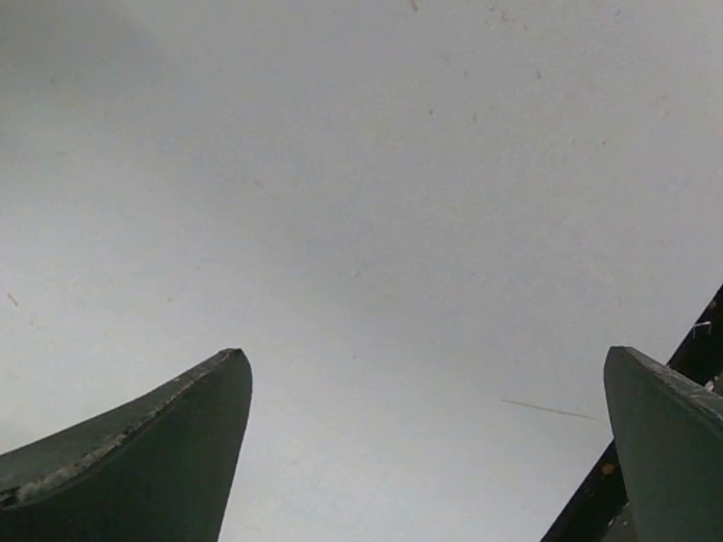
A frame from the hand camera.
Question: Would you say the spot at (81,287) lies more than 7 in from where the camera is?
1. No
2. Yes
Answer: 2

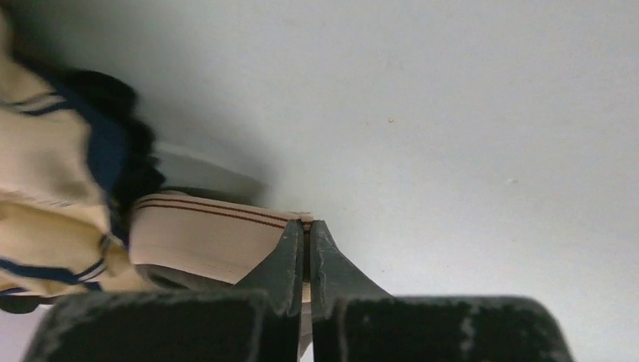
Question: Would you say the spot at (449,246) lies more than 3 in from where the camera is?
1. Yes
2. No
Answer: 1

